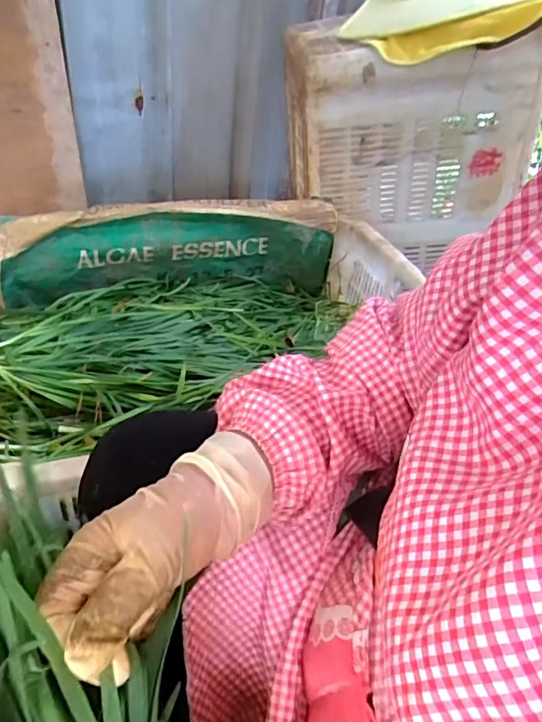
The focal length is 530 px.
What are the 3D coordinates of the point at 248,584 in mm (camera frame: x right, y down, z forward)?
(-16, 154, 368)

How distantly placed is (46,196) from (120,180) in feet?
0.583

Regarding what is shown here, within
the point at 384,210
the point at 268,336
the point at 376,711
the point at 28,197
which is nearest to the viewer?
the point at 376,711

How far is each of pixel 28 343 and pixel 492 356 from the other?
0.539 m

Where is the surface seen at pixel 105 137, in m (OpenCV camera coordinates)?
(-0.360, -0.488, 1.152)

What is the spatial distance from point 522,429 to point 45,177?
3.673 ft

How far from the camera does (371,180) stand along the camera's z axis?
89.6 cm

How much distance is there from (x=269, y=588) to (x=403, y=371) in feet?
0.555

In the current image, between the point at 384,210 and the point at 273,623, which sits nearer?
the point at 273,623

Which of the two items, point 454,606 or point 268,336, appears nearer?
point 454,606

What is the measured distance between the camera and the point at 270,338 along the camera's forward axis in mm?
791

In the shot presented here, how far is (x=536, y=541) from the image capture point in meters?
0.167

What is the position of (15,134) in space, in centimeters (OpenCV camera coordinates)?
(-48.8, -43.4, 100.6)

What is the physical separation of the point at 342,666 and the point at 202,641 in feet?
0.373

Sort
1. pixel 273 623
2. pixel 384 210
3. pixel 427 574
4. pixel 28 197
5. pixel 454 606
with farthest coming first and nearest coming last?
pixel 28 197 > pixel 384 210 > pixel 273 623 > pixel 427 574 > pixel 454 606

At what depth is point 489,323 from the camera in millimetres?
208

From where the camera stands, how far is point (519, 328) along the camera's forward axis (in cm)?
20.2

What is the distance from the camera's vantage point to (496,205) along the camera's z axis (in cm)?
92.4

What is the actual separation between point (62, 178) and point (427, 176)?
29.01 inches

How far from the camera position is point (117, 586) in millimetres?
242

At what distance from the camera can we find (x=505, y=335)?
0.206 m

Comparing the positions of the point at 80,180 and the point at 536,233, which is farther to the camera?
the point at 80,180

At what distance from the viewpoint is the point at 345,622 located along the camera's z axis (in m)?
0.315
